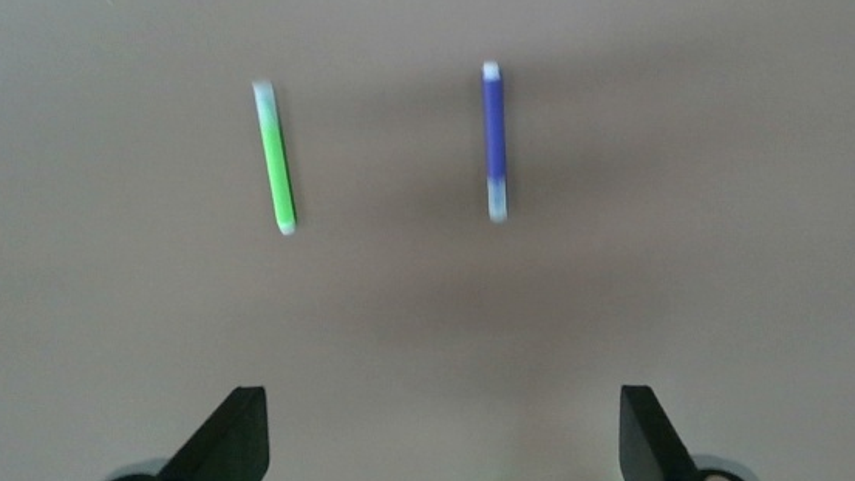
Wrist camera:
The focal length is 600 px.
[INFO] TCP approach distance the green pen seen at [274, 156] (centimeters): 36
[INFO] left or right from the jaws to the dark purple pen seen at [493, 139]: right
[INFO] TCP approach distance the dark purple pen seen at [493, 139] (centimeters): 35
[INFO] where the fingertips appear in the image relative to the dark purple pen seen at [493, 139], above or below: below
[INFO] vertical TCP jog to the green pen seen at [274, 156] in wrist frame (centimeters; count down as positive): -5
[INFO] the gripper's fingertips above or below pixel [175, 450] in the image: above
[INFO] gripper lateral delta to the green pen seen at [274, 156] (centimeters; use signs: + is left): 17
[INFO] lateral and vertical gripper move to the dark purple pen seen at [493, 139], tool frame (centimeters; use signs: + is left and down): (-2, -6)
